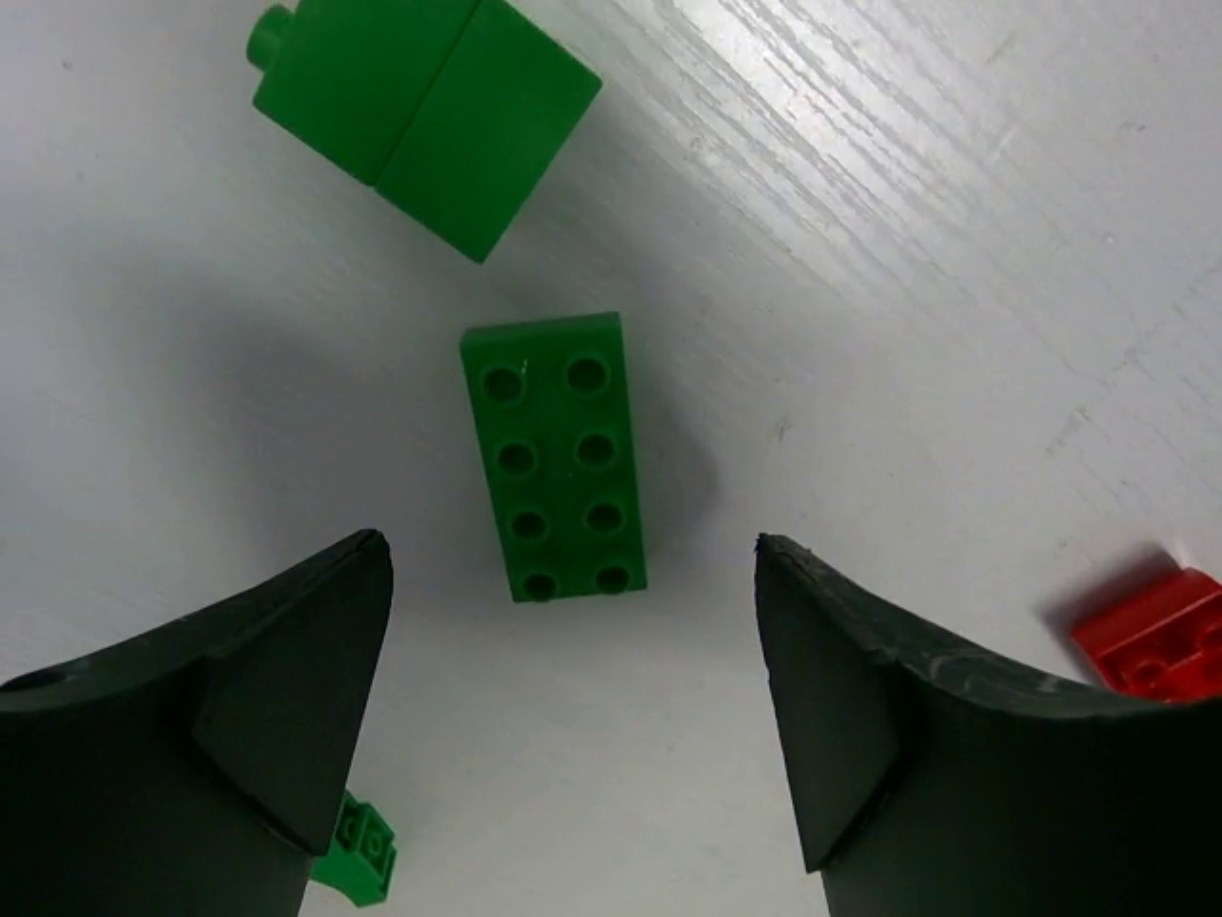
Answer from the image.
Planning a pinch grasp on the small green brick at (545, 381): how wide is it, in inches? about 1.2 in
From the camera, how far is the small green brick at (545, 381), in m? about 0.145 m
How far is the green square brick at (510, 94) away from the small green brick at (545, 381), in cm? about 5.5 cm
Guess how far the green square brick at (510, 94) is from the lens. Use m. about 0.102 m
